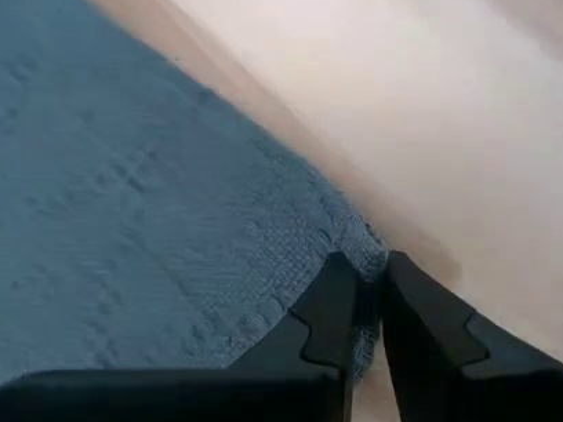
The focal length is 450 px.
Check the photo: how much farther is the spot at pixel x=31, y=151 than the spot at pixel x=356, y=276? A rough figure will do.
The spot at pixel x=31, y=151 is farther by 7 centimeters.
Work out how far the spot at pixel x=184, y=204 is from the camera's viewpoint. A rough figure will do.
Looks like 14 centimeters.
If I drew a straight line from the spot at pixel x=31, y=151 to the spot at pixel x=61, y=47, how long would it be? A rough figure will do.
Around 4 centimeters.
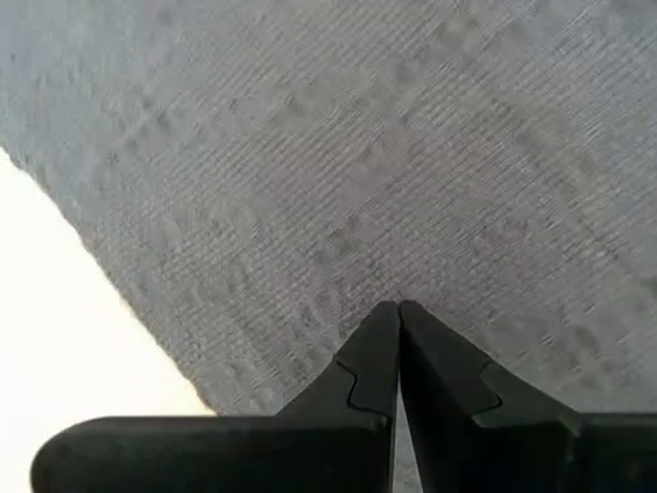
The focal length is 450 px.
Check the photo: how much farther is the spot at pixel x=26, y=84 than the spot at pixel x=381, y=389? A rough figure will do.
The spot at pixel x=26, y=84 is farther by 8 centimeters.
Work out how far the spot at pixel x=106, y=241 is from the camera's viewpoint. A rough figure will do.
Looks like 14 centimeters.
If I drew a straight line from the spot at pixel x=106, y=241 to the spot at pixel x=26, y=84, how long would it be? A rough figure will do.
Around 5 centimeters.
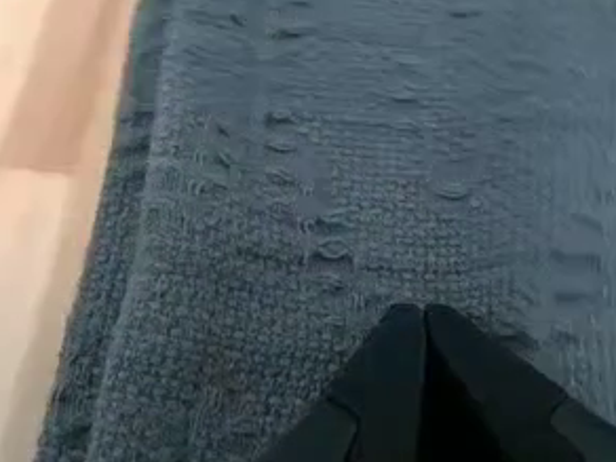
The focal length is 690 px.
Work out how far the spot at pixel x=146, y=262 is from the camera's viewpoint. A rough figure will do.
Looks like 12 centimeters.
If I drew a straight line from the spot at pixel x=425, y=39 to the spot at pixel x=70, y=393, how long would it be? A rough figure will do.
Around 9 centimeters.
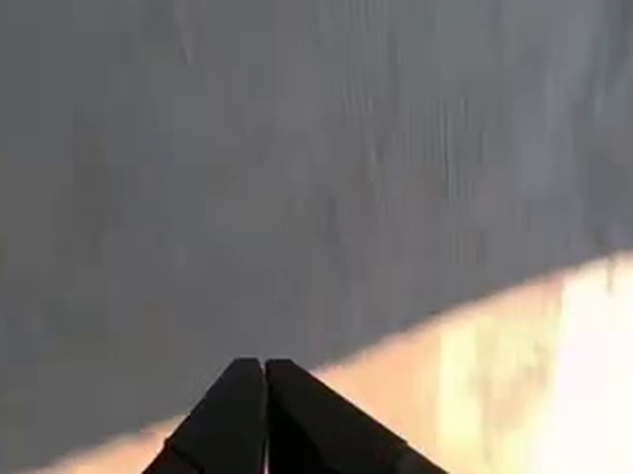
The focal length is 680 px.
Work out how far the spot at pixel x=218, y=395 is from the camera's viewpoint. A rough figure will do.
Looks like 9 centimeters.
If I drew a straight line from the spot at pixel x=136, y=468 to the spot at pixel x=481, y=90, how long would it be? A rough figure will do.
Around 13 centimeters.
